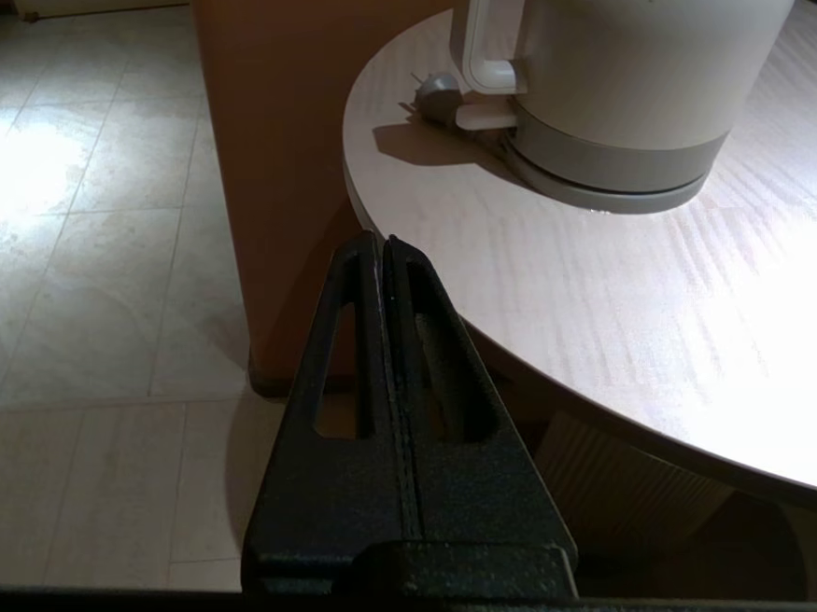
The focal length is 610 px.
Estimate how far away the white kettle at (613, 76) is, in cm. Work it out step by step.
Real span: about 16.6 cm
Opposite edges: (463, 76), (756, 76)
Span in pixels = 756 - 463 = 293 px
Depth = focal length * real span / span in pixels = 610 * 16.6 / 293 = 34.6 cm
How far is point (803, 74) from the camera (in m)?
0.541
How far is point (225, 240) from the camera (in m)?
1.593
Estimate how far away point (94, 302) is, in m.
1.450
